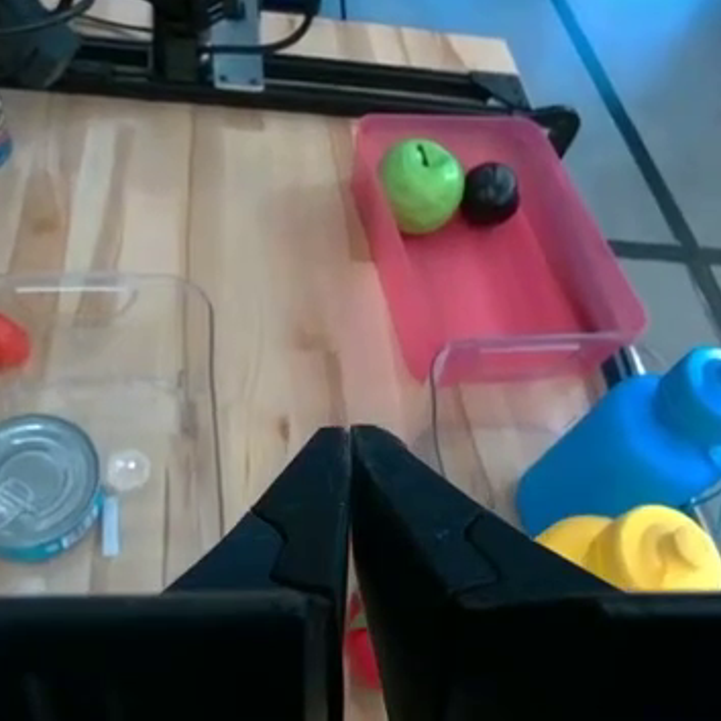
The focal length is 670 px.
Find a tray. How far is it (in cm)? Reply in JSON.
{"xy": [520, 280], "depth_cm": 60.8}
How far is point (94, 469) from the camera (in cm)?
41.0
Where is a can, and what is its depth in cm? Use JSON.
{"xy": [27, 485], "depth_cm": 39.8}
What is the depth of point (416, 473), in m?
0.086
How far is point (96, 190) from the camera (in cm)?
59.0
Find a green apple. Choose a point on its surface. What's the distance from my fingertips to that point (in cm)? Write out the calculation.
Where the fingertips would meet: pixel (362, 462), depth: about 10.9 cm
Green apple: pixel (420, 172), depth: about 56.4 cm
Ahead = object depth - fingertip depth = 56.4 - 10.9 = 45.5 cm
Right of the fingertips: about 9.3 cm
Down from the fingertips: about -16.9 cm
Total distance = sqrt(ahead^2 + right^2 + down^2) = sqrt(45.5^2 + 9.3^2 + (-16.9)^2) = 49.4 cm
